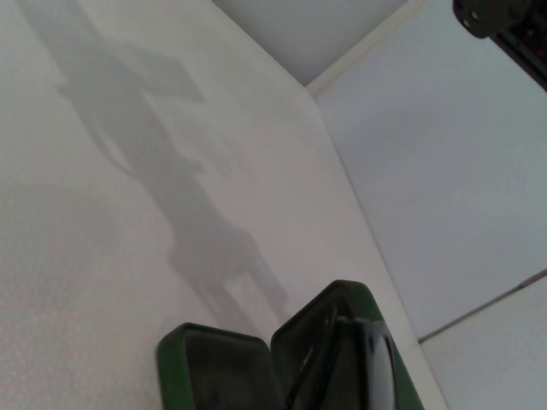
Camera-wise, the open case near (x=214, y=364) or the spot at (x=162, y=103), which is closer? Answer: the open case near (x=214, y=364)
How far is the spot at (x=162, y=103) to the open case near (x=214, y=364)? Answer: roughly 18.7 centimeters
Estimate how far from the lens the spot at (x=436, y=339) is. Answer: roughly 47.5 centimeters
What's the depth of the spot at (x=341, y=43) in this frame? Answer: roughly 64.8 centimeters
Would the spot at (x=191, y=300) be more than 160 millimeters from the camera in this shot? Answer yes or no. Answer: yes
